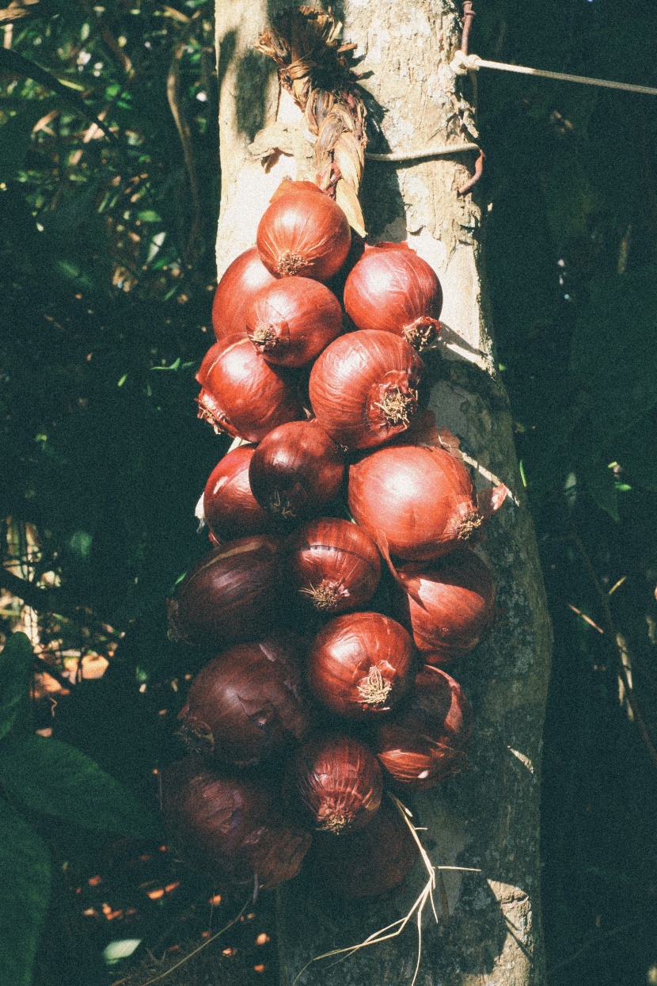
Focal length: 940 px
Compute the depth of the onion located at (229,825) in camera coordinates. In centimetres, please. 50.4 centimetres.
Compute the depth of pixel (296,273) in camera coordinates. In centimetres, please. 56.6 centimetres.
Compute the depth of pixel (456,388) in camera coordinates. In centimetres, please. 59.9 centimetres.
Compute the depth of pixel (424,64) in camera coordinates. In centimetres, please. 61.9 centimetres.
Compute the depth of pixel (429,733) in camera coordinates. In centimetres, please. 51.7 centimetres.
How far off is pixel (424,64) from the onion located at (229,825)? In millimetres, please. 488 millimetres.
